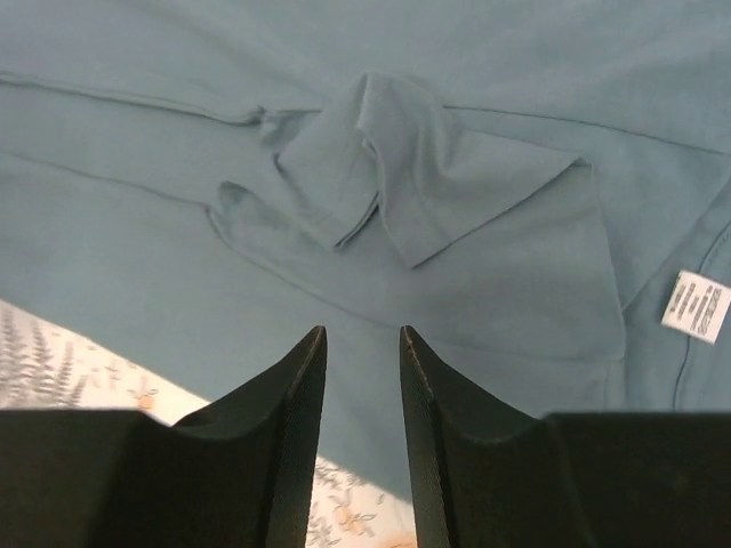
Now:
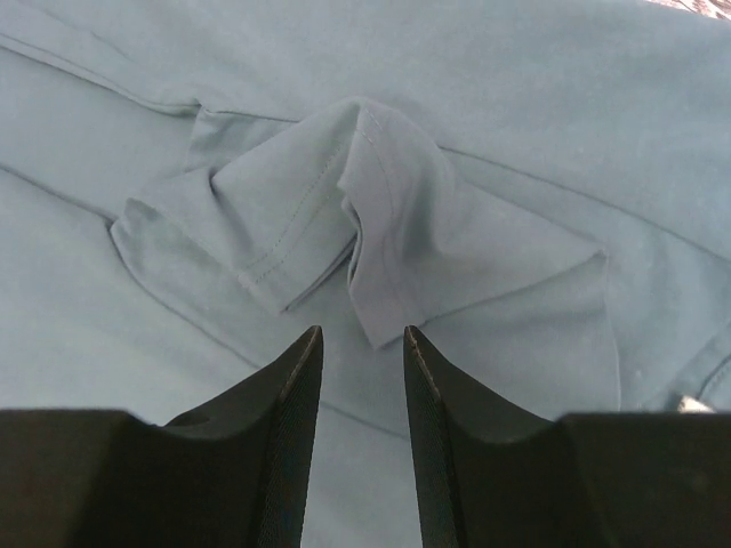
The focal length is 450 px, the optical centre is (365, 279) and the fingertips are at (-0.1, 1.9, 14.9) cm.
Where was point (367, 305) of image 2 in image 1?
[397, 229]
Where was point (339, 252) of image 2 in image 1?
[374, 197]
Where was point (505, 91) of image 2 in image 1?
[490, 55]
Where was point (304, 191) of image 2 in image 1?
[341, 151]
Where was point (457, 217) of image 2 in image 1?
[460, 154]
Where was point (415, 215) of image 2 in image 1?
[426, 157]
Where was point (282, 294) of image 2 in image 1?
[334, 235]
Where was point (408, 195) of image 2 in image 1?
[417, 141]
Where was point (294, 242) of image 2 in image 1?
[339, 194]
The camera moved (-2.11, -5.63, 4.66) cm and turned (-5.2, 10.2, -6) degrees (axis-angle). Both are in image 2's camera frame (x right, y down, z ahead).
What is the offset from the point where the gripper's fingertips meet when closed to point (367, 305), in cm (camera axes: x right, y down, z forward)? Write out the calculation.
Same point in image 1: (397, 229)
Lens distortion: small
Corrected for the turn = (397, 229) rotated by (5.2, -10.2, 6) degrees = (324, 186)
Disparity in y = 186 - 305 = -119 px
Pixels from centre = 186 - 279 = -93 px
Depth = (focal length · move down - pixels from centre · move ahead) / disparity = (450 · (-5.63) - (-93) · 4.66) / (-119) = (-2533.5 - (-433.38)) / (-119) = -2100.12 / (-119) = 17.6 cm
Right of the camera = (x - centre x) · depth / focal length = (367 - 365) · 17.6 / 450 = 0.1 cm
Down from the camera = (y - centre y) · depth / focal length = (305 - 279) · 17.6 / 450 = 1.0 cm
Offset = (right, down, depth) - fingertips = (0.1, 1.0, 17.6) - (-0.1, 1.9, 14.9) = (0.2, -0.9, 2.7) cm
Is that point where the fingertips would close? no
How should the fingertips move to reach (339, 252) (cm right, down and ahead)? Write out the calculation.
Same point in image 1: (374, 197)
Lens distortion: small
Corrected for the turn = (374, 197) rotated by (5.2, -10.2, 6) degrees = (304, 150)
Disparity in y = 150 - 252 = -102 px
Pixels from centre = 150 - 279 = -129 px
Depth = (focal length · move down - pixels from centre · move ahead) / disparity = (450 · (-5.63) - (-129) · 4.66) / (-102) = (-2533.5 - (-601.14)) / (-102) = -1932.36 / (-102) = 18.9 cm
Right of the camera = (x - centre x) · depth / focal length = (339 - 365) · 18.9 / 450 = -1.1 cm
Down from the camera = (y - centre y) · depth / focal length = (252 - 279) · 18.9 / 450 = -1.1 cm
Offset = (right, down, depth) - fingertips = (-1.1, -1.1, 18.9) - (-0.1, 1.9, 14.9) = (-1.0, -3.0, 4.0) cm
Is that point where the fingertips would close? no
